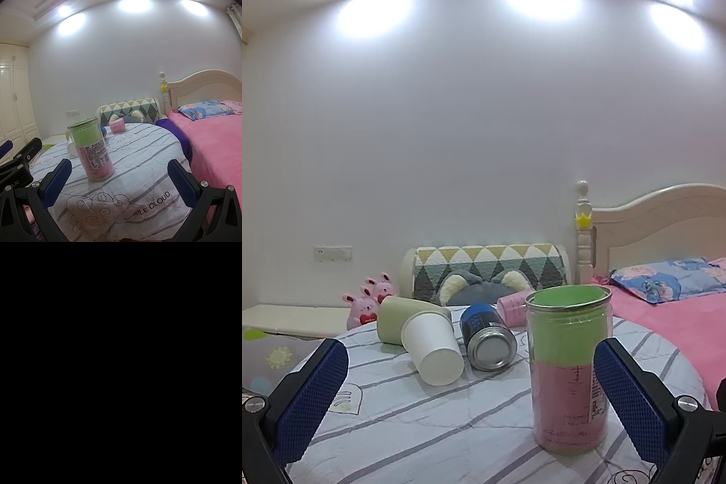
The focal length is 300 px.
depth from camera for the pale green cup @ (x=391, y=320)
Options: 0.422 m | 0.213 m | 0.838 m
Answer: 0.422 m
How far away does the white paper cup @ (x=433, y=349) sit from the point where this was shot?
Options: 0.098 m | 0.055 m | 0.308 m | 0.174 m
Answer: 0.308 m
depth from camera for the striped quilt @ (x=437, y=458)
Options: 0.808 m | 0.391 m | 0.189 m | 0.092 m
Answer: 0.189 m
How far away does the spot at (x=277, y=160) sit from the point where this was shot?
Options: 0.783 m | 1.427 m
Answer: 1.427 m
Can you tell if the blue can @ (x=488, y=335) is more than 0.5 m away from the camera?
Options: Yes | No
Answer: No
